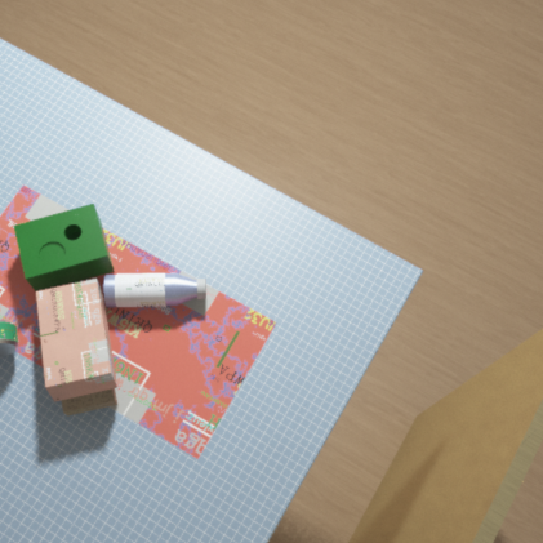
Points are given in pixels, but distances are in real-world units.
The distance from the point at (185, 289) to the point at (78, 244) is 16.7 centimeters.
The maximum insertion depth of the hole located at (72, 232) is 3.0 centimeters.
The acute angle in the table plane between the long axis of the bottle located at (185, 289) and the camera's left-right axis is 3°.
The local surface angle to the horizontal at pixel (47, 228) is 0°.
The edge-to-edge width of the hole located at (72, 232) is 2.6 centimeters.
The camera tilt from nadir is 21°.
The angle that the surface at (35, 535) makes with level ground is 0°.
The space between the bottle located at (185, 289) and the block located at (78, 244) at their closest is 1.3 centimeters.
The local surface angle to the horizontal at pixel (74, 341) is 13°.
